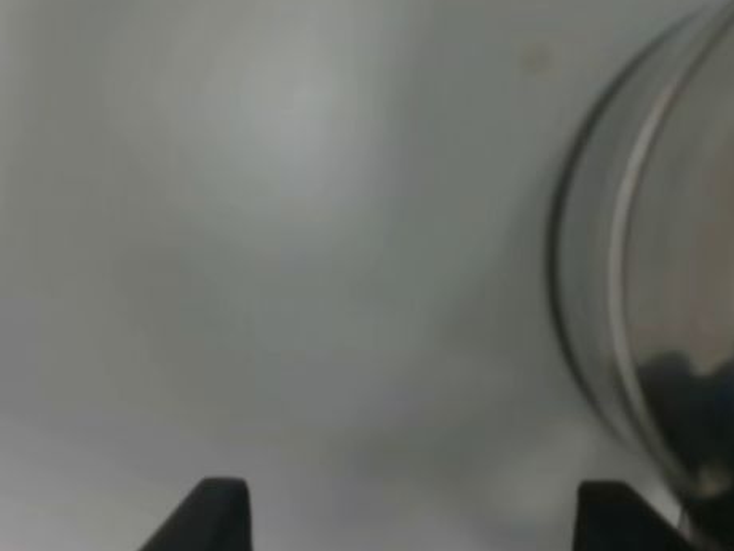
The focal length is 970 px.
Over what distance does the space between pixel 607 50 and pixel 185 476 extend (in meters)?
0.12

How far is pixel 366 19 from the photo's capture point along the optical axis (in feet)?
0.64

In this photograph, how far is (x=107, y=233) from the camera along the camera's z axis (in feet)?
0.68

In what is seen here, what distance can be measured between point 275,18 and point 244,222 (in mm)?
42

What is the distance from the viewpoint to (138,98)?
20.7cm

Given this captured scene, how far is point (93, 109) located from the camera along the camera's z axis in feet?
0.68

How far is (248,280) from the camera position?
202 mm

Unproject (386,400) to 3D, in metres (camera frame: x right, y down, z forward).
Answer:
(0.004, 0.025, 0.198)

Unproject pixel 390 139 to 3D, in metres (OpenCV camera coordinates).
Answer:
(0.005, -0.027, 0.196)

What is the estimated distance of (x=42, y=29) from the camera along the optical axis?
0.687ft

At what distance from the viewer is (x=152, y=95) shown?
0.676 feet

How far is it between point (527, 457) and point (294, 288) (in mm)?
58

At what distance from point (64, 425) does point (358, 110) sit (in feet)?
0.30

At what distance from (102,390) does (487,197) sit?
3.54 inches

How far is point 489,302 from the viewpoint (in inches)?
7.57

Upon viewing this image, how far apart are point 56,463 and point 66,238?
4.8 centimetres

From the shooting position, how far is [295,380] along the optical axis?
0.20 m

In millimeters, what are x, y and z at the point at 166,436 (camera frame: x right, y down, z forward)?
(-42, 34, 204)
